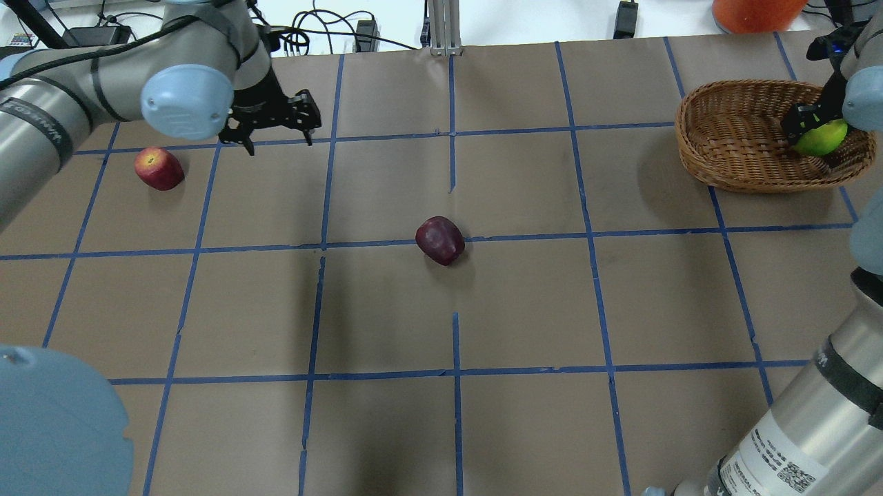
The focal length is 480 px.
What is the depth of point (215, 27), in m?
0.49
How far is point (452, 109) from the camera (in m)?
1.00
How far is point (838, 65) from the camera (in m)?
0.72
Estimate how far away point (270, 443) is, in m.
0.76
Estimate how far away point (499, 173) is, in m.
0.94
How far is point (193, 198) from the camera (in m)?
0.95
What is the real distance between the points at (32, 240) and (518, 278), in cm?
94.0
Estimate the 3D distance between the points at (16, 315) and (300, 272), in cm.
51.6
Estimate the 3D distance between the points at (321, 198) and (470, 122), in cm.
33.9
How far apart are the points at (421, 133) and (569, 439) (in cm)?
63.1
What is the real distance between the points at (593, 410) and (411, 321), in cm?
32.4
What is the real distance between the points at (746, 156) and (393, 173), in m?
0.67
